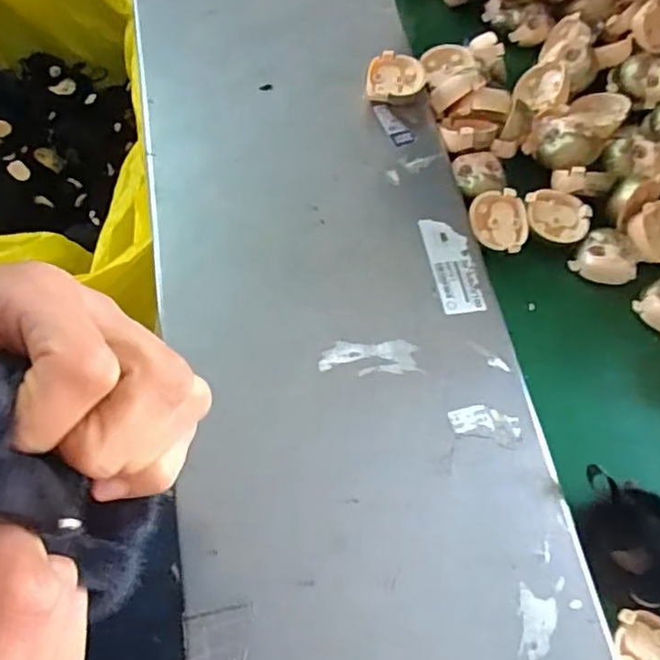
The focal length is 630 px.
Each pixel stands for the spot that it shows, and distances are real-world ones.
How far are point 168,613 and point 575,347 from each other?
13.83 inches

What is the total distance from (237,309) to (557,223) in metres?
0.264

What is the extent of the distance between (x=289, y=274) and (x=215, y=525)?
7.02 inches

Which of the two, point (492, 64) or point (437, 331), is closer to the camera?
point (437, 331)

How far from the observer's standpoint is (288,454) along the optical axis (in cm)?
40.1

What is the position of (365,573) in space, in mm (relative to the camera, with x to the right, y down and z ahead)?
(19, 142, 378)

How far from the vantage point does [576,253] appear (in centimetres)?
50.3

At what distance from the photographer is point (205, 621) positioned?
0.355 m

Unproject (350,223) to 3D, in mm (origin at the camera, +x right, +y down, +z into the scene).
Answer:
(15, -82, 474)

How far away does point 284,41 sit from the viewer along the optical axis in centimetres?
54.7

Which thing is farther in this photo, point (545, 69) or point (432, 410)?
point (545, 69)

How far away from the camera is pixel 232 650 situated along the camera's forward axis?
0.352m

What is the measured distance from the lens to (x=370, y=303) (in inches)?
17.71

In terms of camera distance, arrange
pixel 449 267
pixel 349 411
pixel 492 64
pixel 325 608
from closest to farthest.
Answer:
pixel 325 608 → pixel 349 411 → pixel 449 267 → pixel 492 64

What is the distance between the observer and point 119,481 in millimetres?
205

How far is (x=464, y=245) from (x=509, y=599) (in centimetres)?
24.0

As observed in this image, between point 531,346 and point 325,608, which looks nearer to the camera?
point 325,608

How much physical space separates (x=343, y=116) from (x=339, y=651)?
1.266 feet

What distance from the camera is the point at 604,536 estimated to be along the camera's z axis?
1.337 feet

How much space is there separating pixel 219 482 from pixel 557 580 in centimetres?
21.0

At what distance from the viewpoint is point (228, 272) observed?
0.446 meters

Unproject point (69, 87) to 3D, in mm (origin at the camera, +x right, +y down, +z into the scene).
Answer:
(-372, -346, 854)

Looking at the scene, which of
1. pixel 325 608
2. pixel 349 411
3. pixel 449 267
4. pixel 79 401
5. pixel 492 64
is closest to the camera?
pixel 79 401
